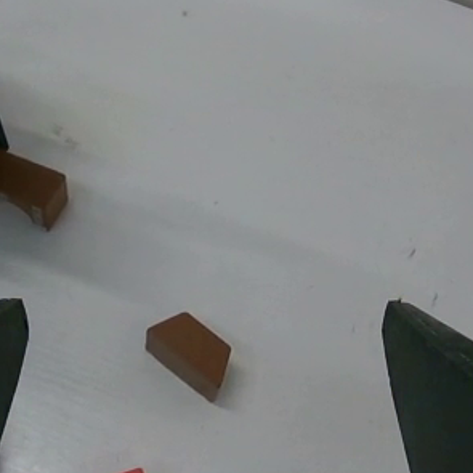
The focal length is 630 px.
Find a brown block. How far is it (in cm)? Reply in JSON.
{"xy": [185, 345], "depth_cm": 35.3}
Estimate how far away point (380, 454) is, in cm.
36.6
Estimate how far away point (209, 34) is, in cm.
52.8
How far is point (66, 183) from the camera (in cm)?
40.8
